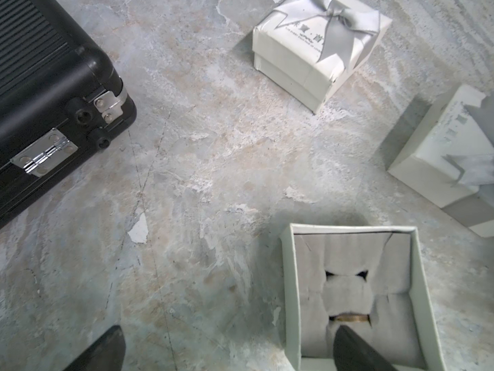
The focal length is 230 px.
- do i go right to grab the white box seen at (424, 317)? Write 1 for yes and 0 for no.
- 1
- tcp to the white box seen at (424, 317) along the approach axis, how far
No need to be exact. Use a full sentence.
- In the pointing direction, the distance still to close between the jaws and the white box seen at (424, 317) is 0.02m.
